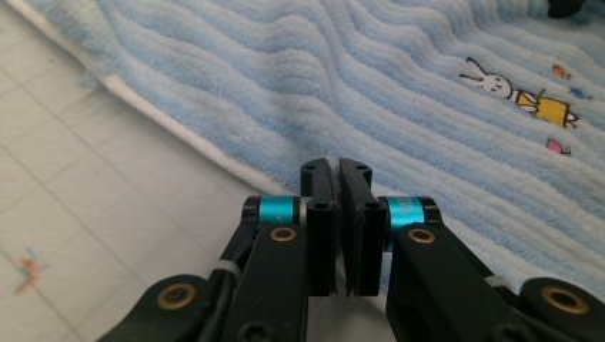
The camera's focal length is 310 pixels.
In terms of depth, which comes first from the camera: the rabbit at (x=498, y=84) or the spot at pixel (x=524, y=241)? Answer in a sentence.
The spot at pixel (x=524, y=241) is closest.
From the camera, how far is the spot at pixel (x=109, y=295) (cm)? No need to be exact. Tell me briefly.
Approximately 9 centimeters.
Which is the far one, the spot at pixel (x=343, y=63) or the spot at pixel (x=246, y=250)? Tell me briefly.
The spot at pixel (x=343, y=63).
